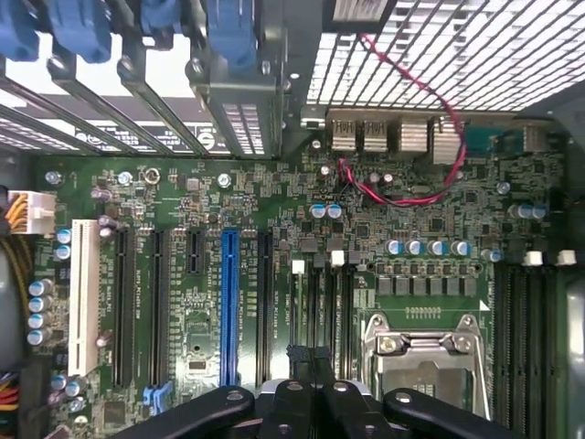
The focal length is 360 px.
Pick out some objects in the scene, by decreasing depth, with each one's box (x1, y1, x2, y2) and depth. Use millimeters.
black memory slot: [526, 270, 548, 439]; 216 mm
black memory slot: [511, 267, 528, 435]; 216 mm
black memory slot: [324, 265, 338, 369]; 214 mm
green motherboard: [36, 148, 563, 439]; 213 mm
blue expansion slot: [219, 230, 239, 386]; 206 mm
black memory slot: [149, 230, 169, 387]; 206 mm
black memory slot: [256, 231, 274, 386]; 205 mm
black expansion slot: [186, 230, 206, 275]; 204 mm
black memory slot: [340, 265, 355, 380]; 204 mm
black expansion slot: [112, 229, 135, 388]; 204 mm
silver capacitor: [28, 278, 54, 297]; 201 mm
silver capacitor: [90, 187, 112, 202]; 200 mm
silver capacitor: [98, 215, 121, 230]; 200 mm
blue plastic latch: [154, 381, 173, 414]; 198 mm
white PCI slot: [68, 220, 100, 376]; 197 mm
white power connector: [8, 190, 56, 235]; 192 mm
blue plastic latch: [48, 0, 112, 64]; 92 mm
blue plastic latch: [207, 0, 257, 72]; 91 mm

